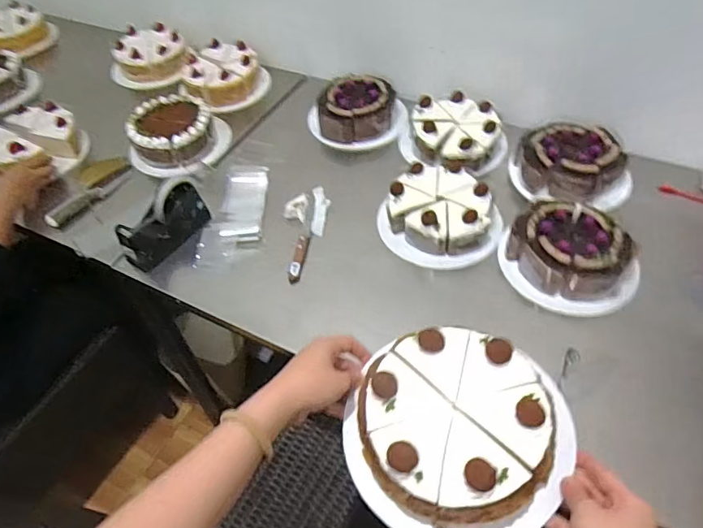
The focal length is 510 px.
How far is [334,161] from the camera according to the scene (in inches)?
40.07

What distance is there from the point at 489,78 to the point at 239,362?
841 mm

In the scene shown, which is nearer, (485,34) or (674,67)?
(674,67)

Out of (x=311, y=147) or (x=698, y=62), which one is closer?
(x=698, y=62)

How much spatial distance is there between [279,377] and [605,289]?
54.3 cm

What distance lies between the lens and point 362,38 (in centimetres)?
109.8

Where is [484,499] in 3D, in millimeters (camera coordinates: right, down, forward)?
(106, 189, 405)

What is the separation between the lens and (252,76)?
110.1 cm

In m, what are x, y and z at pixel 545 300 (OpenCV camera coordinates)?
(0.300, 0.056, 0.783)

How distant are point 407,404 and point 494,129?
2.102 feet

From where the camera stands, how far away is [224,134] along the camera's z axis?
1048mm

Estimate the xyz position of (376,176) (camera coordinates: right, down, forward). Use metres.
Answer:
(0.050, -0.176, 1.025)

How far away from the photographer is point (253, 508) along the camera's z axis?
884 mm

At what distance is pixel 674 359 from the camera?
1.018 m

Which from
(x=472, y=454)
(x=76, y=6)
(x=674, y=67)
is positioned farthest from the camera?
(x=76, y=6)

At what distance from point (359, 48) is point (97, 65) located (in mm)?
825

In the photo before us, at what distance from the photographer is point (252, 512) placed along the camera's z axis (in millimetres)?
880

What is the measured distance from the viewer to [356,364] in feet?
1.744

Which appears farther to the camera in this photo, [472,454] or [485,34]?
[485,34]

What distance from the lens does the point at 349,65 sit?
1.130m

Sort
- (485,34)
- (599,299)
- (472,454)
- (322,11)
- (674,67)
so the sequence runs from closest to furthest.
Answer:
(472,454) < (599,299) < (674,67) < (485,34) < (322,11)

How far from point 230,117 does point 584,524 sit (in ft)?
3.142

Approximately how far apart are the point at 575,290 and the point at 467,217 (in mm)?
198
